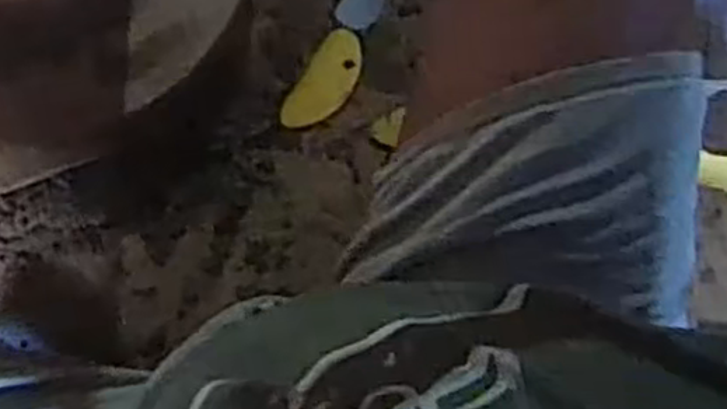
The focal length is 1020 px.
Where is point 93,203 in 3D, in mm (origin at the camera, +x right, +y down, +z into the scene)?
(-251, -1, 924)

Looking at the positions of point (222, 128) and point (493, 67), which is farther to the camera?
point (222, 128)

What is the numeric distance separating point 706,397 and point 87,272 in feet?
2.374

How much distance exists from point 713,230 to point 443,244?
1.699 feet

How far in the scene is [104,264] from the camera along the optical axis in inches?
36.68

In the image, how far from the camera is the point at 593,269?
1.929 feet

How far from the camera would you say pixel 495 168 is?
1.891 ft

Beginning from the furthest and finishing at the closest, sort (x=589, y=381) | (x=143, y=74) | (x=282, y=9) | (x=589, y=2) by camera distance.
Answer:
(x=282, y=9), (x=143, y=74), (x=589, y=2), (x=589, y=381)

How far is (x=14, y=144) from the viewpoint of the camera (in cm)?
93.2

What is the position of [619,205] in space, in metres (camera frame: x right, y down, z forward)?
(0.140, 0.000, 0.582)

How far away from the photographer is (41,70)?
2.867ft

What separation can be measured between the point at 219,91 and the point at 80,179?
159 millimetres

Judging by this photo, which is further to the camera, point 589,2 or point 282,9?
point 282,9

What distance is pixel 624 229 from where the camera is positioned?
1.921 feet

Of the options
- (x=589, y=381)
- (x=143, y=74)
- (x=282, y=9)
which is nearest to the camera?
(x=589, y=381)

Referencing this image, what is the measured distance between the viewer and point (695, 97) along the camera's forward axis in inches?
22.86

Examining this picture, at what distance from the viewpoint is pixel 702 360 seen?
31.4cm

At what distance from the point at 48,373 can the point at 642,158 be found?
0.363m

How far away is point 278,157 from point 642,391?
0.710 metres

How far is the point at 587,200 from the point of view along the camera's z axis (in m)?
0.580

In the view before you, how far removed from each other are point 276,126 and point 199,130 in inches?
3.10

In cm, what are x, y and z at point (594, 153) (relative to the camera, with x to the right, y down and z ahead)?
(12.4, -2.8, 57.2)

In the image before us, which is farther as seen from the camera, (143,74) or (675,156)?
(143,74)
